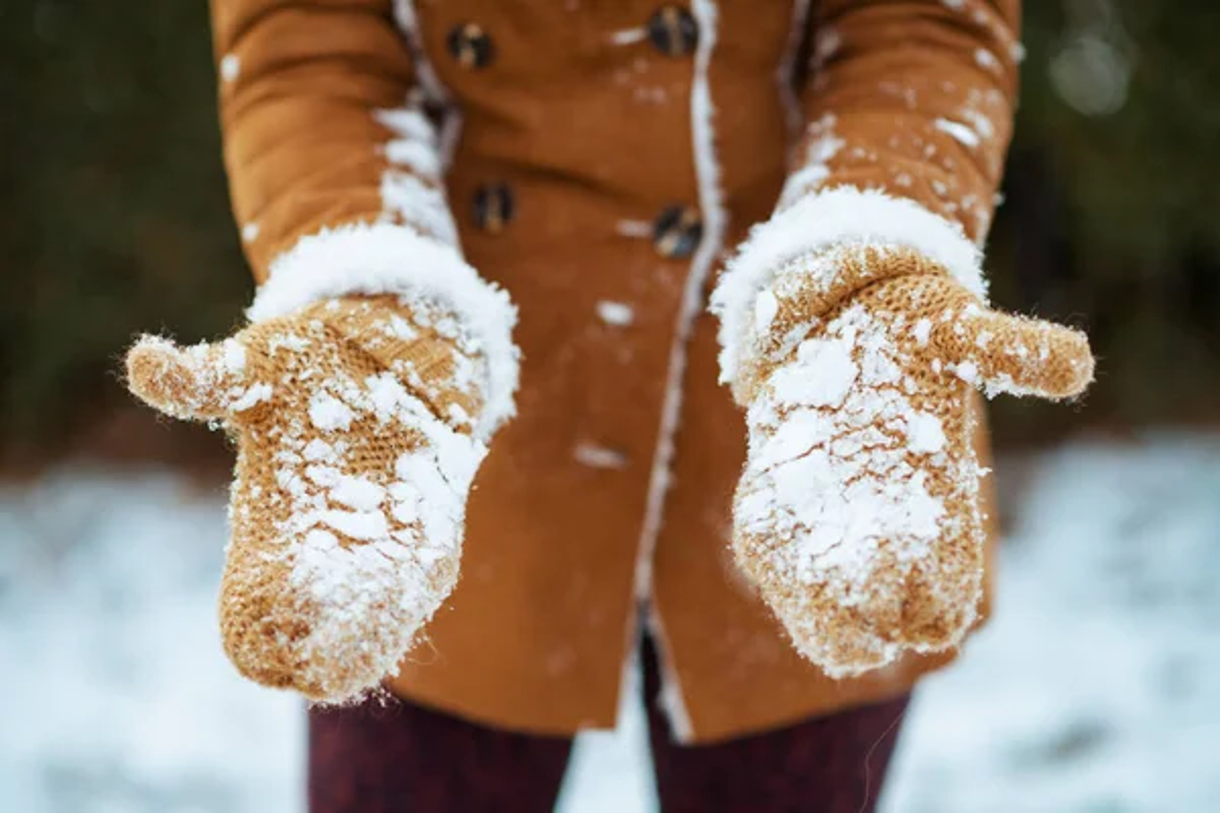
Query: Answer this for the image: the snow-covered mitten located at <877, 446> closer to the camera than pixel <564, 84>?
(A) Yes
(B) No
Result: A
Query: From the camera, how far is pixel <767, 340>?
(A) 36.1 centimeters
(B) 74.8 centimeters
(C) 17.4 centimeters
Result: B
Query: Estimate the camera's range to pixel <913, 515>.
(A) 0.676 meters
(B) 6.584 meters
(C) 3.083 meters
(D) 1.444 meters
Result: A
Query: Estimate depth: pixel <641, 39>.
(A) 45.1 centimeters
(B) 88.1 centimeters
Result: B
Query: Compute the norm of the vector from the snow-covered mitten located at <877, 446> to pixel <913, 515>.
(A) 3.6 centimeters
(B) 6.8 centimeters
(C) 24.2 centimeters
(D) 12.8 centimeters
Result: A
